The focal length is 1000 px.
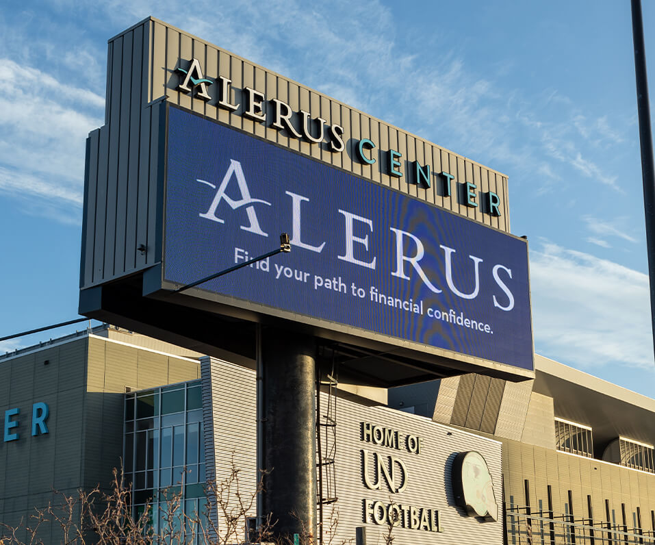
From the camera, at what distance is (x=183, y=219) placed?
20219 millimetres

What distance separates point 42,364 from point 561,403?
91.9 ft

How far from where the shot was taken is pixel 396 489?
30203 millimetres

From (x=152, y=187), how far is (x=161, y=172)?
38 cm

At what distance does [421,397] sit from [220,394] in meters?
18.3

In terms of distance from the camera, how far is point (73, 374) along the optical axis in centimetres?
4006

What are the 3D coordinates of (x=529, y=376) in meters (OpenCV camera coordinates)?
(5.50, 2.83, 27.36)

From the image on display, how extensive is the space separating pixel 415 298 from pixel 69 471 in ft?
66.2

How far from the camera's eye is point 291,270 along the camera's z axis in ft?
71.8

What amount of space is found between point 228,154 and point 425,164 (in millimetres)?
6972

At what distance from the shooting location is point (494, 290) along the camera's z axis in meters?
26.9

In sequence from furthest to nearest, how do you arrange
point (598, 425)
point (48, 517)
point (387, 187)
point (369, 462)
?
point (598, 425) → point (48, 517) → point (369, 462) → point (387, 187)

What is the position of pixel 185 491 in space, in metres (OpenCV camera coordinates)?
(-5.09, 7.86, 36.09)

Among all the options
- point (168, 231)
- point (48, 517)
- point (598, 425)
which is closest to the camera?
point (168, 231)

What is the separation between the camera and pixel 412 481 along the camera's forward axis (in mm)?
30906

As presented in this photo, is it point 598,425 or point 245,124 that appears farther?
point 598,425

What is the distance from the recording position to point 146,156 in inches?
815

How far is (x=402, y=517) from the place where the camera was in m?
30.3

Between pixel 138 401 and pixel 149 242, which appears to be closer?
pixel 149 242

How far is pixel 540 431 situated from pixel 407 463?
2198cm

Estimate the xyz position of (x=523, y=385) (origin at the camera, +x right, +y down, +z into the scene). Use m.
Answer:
(9.27, 5.33, 47.53)

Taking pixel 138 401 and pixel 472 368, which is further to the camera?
pixel 138 401

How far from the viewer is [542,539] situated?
150ft
